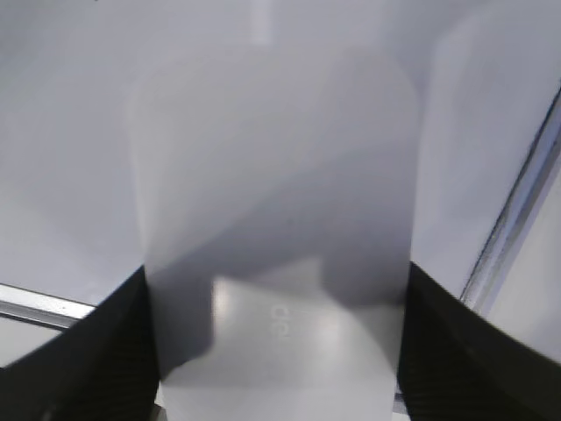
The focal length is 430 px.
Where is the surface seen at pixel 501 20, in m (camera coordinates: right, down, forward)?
(0.104, -0.082, 0.205)

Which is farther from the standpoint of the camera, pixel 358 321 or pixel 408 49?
pixel 408 49

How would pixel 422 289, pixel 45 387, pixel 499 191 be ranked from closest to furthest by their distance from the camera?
pixel 45 387 → pixel 422 289 → pixel 499 191

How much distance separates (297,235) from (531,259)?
21.4cm

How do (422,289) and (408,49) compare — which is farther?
(408,49)

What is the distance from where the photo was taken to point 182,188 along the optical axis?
0.322 feet

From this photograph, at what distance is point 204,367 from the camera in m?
0.11

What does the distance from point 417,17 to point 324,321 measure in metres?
0.17

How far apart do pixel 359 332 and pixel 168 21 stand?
0.554 feet

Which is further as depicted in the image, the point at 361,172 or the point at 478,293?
the point at 478,293

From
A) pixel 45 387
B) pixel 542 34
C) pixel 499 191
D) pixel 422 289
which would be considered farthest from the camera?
pixel 499 191

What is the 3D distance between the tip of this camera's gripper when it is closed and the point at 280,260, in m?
0.02

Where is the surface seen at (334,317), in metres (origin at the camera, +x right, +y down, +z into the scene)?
(0.013, 0.031, 0.109)

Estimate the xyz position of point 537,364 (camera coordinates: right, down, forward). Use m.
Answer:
(0.042, 0.028, 0.071)

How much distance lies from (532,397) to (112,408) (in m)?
0.07

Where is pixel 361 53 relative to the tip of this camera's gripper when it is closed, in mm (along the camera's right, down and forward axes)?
(40, -95, 94)

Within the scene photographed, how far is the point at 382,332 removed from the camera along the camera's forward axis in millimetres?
110

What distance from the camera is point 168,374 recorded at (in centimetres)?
10.8

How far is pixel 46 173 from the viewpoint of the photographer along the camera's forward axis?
0.737ft

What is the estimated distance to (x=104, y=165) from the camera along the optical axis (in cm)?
22.5

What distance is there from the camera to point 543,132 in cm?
22.7

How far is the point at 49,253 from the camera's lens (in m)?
0.24

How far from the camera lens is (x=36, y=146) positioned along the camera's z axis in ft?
0.72

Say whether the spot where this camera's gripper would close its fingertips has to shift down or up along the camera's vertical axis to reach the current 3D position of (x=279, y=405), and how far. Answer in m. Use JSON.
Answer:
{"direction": "down", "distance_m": 0.032}

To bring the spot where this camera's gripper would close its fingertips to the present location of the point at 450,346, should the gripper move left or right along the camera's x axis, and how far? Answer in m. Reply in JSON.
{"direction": "right", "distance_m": 0.032}

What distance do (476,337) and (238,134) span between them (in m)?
0.06

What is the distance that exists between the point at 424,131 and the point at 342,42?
0.06 metres
